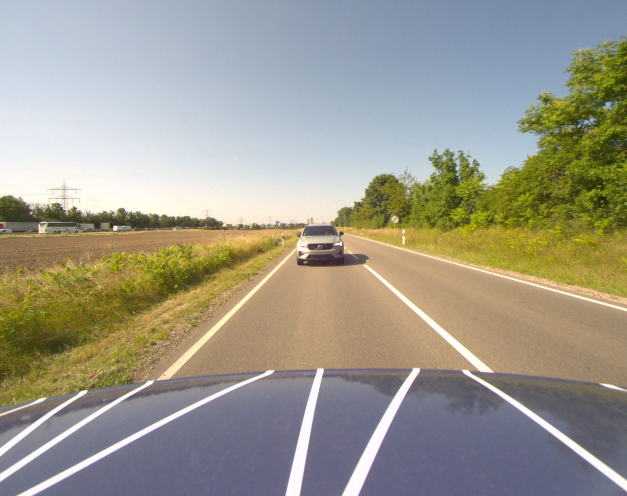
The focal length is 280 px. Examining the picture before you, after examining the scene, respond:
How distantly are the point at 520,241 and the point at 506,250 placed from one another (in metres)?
0.69

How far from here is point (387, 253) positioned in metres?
15.4

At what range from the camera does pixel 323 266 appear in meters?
11.5

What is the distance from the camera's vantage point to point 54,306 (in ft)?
16.9

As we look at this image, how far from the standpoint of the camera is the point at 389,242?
78.0 ft

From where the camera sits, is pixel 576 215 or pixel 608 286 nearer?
pixel 608 286

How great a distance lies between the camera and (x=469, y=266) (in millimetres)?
10573

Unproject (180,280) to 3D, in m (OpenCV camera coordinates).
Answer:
(-3.95, 0.93, 8.65)

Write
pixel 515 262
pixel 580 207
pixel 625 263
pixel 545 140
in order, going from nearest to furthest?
pixel 625 263 → pixel 515 262 → pixel 580 207 → pixel 545 140

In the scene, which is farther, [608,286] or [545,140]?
[545,140]

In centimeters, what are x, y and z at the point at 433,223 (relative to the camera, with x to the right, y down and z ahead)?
(1065, -223, 2464)

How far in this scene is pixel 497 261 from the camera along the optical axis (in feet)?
34.7

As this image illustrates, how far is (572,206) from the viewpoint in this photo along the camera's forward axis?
1111cm

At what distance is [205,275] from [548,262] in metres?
11.8

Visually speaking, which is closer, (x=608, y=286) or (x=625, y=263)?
(x=608, y=286)

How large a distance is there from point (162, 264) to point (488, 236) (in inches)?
562

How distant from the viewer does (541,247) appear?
11.2 meters

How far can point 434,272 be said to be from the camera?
941 centimetres

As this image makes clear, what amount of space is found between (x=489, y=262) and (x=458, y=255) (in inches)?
86.2

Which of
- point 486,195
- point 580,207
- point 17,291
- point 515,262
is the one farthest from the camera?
point 486,195

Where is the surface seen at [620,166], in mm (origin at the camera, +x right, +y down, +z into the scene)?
(10102, -2691, 8866)

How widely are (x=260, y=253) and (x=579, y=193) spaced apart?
1589 centimetres

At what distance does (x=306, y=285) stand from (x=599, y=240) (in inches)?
388
